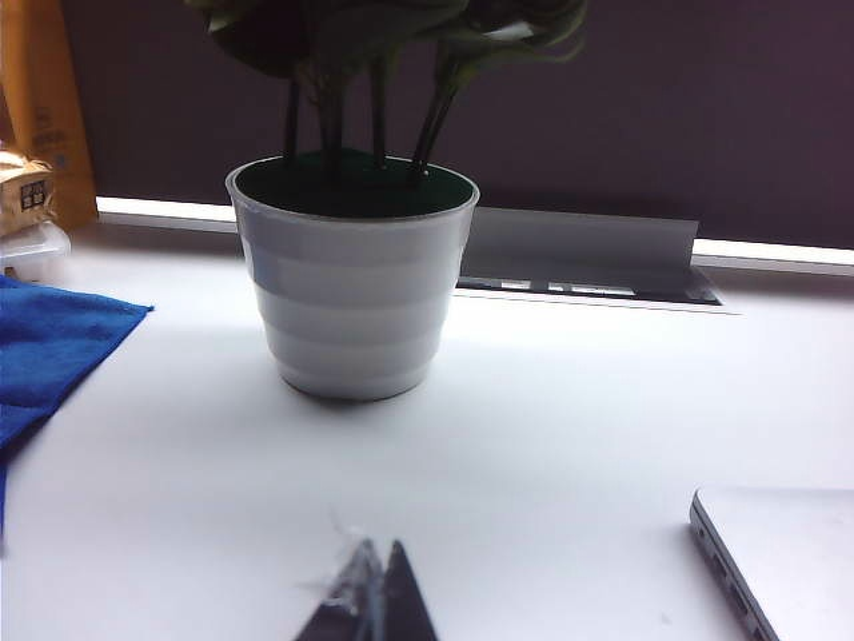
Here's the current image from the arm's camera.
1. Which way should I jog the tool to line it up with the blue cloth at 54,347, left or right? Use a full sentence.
The blue cloth at 54,347 is positioned to the gripper's left.
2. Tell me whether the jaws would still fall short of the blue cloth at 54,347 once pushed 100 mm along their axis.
yes
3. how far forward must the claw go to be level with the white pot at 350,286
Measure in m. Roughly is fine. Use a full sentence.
Along the tool axis, the white pot at 350,286 sits beyond the tool tip by 0.25 m.
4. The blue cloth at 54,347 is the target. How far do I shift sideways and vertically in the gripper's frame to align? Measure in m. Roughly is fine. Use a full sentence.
To line the gripper up with the blue cloth at 54,347 in its own frame, it should move 0.26 m left and 0.14 m down.
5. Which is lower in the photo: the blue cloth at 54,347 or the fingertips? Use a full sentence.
In the photo, the fingertips appear lower than the blue cloth at 54,347.
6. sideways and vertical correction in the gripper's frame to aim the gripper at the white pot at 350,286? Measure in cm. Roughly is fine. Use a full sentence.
The alignment correction needed for the white pot at 350,286 in the gripper's frame is 4 cm left and 7 cm down.
